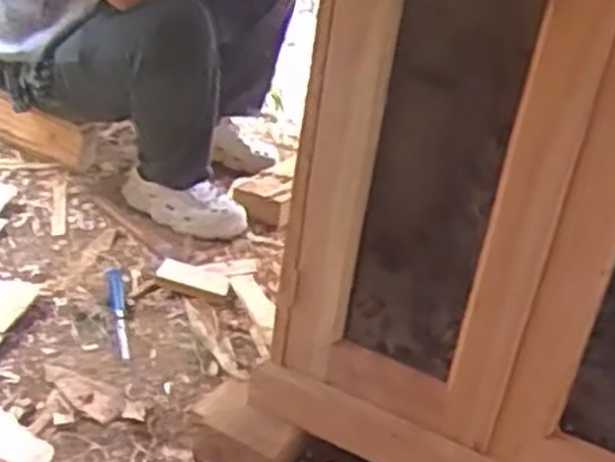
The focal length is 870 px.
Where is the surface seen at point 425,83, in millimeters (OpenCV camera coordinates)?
(125, -156, 922)

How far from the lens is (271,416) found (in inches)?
46.25

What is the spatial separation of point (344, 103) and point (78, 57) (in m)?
0.65

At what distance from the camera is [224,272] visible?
5.030 ft

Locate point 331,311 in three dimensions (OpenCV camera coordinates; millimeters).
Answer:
(29, 100, 1086)

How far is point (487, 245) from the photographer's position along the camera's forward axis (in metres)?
0.95

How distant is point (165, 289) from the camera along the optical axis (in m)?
1.46

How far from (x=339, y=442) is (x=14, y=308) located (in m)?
0.60

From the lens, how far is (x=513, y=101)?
0.89 m

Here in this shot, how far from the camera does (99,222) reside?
164.2cm

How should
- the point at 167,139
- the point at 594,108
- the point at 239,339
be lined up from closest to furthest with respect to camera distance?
the point at 594,108, the point at 239,339, the point at 167,139

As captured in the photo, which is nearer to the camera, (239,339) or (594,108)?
(594,108)

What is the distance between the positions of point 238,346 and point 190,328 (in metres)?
0.08

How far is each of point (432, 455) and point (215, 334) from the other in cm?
45.9

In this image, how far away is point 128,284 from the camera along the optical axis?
4.885 ft

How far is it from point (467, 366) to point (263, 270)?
1.950 feet

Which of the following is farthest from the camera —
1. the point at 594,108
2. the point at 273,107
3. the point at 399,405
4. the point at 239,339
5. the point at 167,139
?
the point at 273,107

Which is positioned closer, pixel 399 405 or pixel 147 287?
pixel 399 405

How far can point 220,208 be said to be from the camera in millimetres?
1662

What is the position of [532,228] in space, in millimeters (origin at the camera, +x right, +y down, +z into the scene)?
(237, -2, 917)

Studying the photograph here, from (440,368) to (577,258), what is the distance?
227mm

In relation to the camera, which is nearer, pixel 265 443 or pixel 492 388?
pixel 492 388

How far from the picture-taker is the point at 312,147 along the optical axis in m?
1.04
